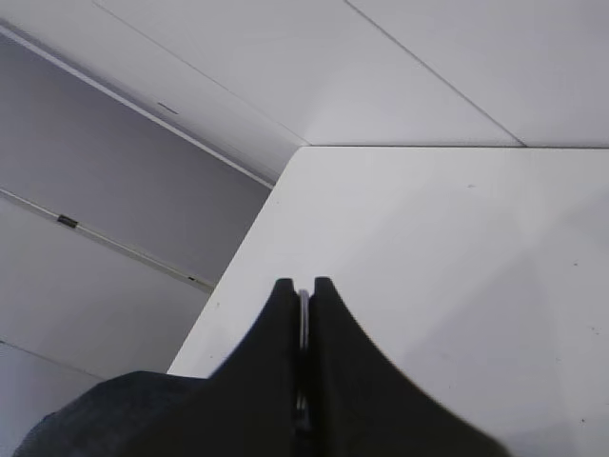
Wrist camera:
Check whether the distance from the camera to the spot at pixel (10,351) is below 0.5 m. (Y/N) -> N
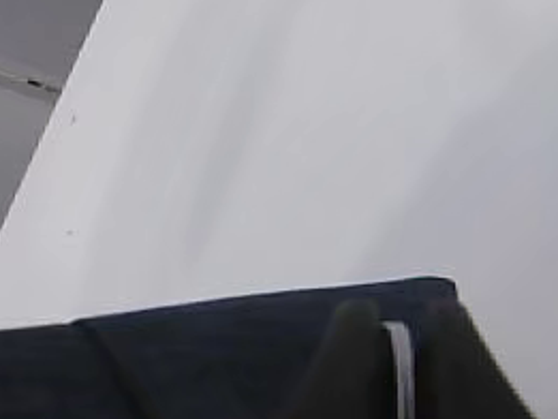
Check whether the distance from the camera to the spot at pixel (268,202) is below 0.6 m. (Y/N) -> Y
